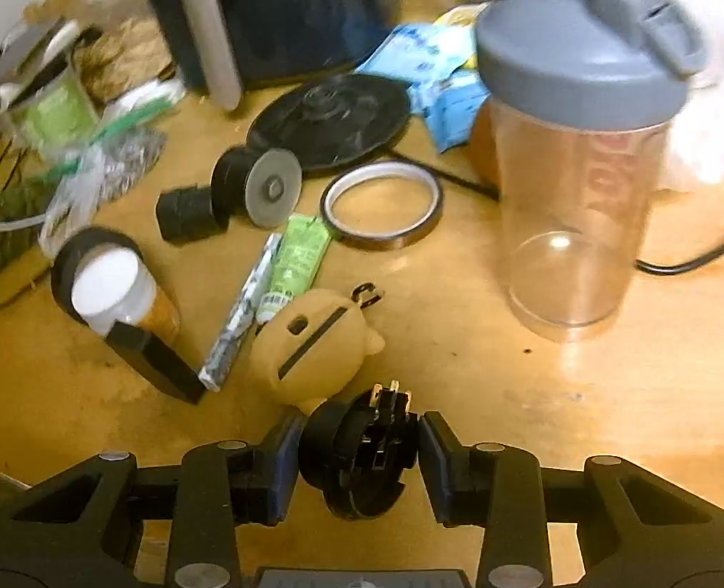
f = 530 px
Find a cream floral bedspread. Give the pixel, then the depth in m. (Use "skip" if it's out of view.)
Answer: skip
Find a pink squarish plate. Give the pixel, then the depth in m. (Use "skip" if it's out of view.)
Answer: skip
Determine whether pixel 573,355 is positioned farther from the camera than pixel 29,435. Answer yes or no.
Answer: no
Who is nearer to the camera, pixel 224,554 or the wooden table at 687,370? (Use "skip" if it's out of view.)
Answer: pixel 224,554
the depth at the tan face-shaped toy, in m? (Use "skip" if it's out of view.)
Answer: 0.278
